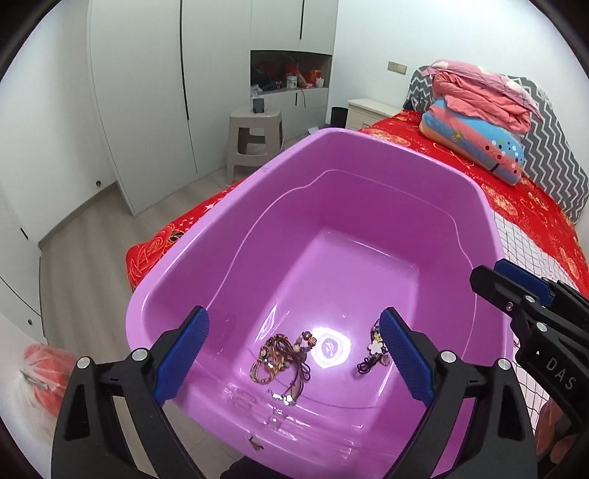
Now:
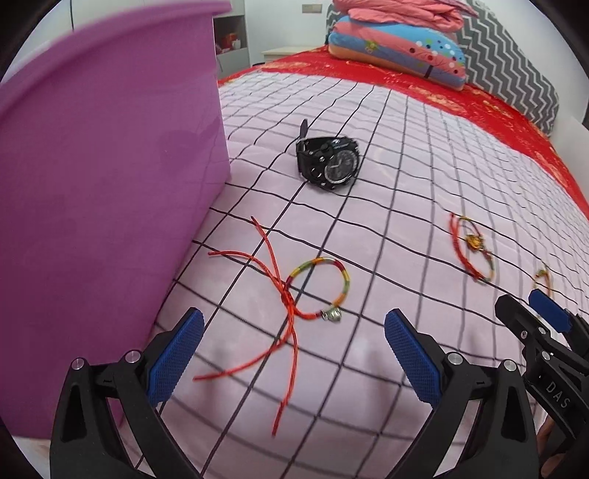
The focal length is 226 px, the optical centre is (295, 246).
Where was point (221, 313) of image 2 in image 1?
hidden
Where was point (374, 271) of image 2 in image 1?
hidden
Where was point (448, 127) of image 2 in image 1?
[508, 238]
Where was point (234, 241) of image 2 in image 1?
hidden
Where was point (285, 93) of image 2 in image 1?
hidden
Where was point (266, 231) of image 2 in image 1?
hidden
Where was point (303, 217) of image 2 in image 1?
hidden
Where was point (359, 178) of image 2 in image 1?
hidden
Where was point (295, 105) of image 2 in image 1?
hidden
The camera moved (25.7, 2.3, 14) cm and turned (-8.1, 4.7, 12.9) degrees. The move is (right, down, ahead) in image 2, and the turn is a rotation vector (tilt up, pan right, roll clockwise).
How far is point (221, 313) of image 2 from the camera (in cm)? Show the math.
In image 1: hidden, so can't triangulate
Depth by eye ~ 15.1 cm
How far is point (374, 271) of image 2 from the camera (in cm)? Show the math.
In image 1: hidden, so can't triangulate
Depth by eye ~ 17.3 cm
